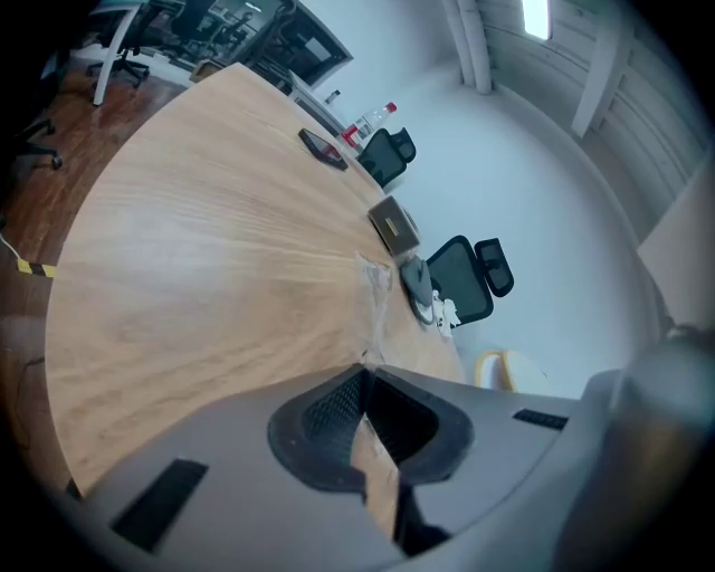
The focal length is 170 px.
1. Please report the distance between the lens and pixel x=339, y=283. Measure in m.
0.165 meters
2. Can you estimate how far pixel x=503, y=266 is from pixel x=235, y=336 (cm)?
117.3 centimeters
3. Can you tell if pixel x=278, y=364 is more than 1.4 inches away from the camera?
yes
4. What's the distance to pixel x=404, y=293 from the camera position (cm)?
32.8 centimeters
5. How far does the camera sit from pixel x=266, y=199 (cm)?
12.7 centimeters
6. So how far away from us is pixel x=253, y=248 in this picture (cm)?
10.0 centimeters
